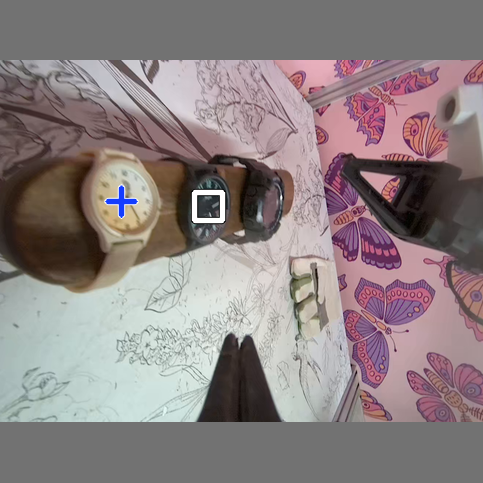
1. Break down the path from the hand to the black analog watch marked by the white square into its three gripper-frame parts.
left: 1.9 cm, up: 2.2 cm and forward: 7.2 cm
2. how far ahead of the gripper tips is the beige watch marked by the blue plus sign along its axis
about 3.0 cm
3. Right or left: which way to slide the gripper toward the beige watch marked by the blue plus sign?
left
